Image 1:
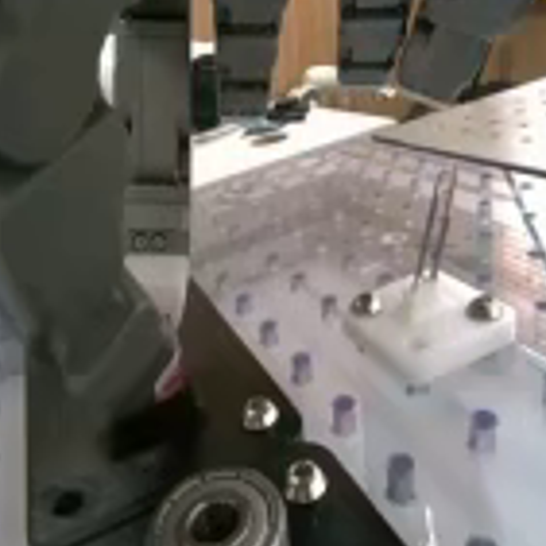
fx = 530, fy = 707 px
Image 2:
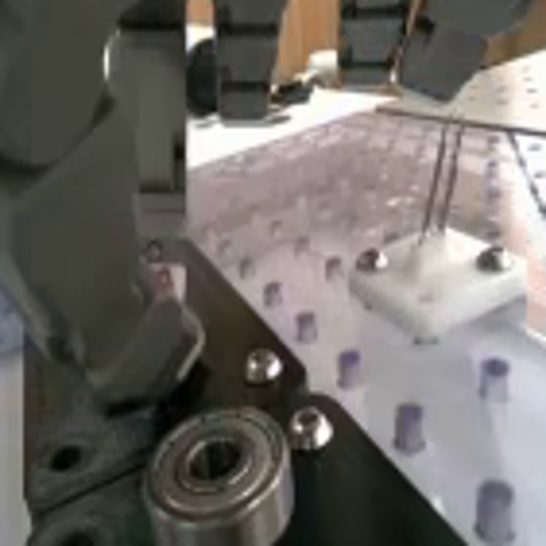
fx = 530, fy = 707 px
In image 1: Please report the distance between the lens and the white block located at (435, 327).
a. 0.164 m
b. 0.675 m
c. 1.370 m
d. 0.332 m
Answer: a.
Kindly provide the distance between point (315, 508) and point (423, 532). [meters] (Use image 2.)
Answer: 0.018 m
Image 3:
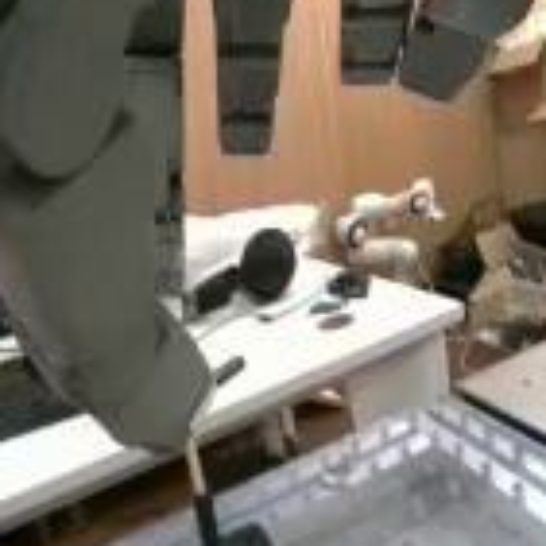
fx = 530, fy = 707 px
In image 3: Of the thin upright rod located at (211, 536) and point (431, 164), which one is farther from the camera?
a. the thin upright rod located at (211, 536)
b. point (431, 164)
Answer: b.
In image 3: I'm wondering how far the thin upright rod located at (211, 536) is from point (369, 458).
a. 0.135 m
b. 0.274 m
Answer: a.
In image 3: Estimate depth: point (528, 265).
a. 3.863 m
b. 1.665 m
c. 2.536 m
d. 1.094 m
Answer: c.
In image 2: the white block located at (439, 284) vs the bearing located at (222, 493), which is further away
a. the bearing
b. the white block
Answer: b.
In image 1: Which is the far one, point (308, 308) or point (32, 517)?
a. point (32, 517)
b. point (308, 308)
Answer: b.
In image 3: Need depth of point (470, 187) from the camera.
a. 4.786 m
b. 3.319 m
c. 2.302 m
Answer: b.
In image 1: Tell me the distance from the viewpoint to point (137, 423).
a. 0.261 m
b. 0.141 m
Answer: b.
